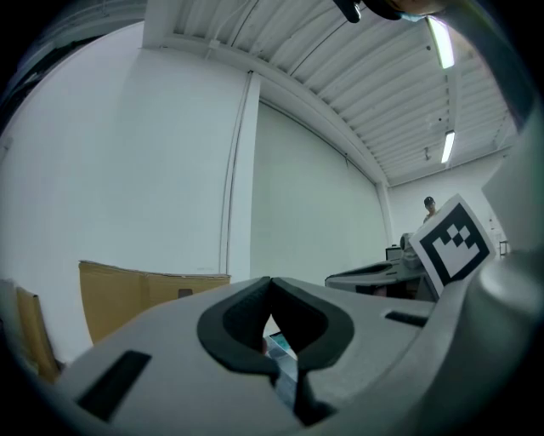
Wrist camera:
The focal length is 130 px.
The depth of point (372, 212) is 239.1cm.
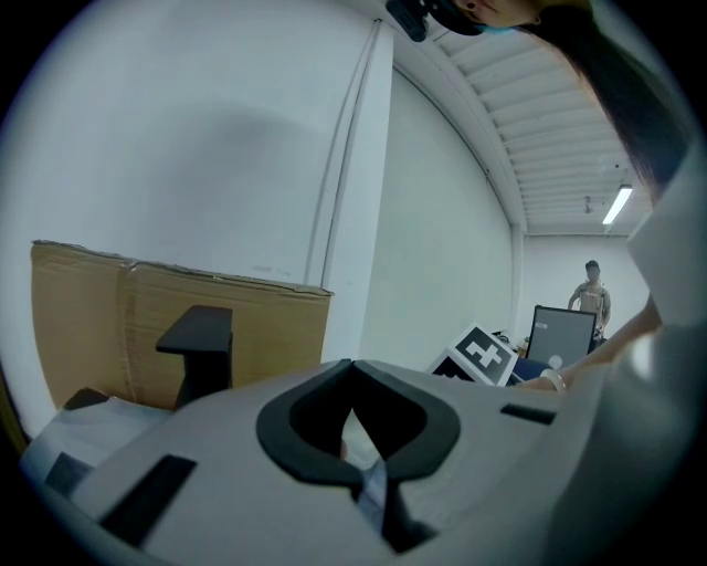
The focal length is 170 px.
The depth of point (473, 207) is 125.8cm.
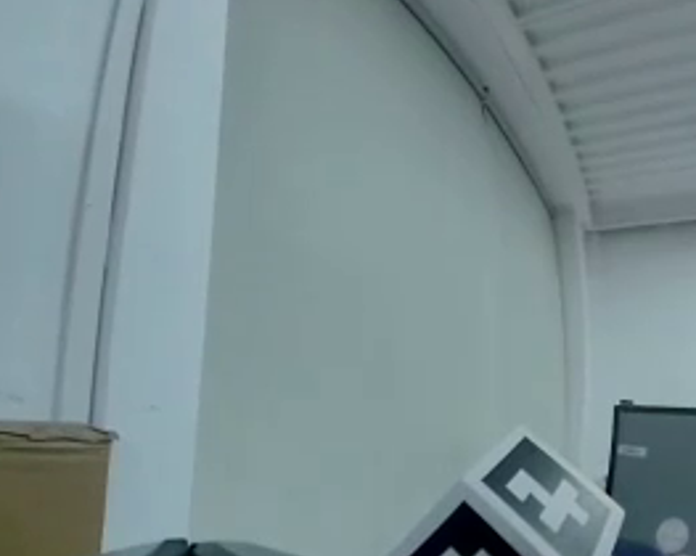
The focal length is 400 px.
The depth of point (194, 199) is 35.3cm.
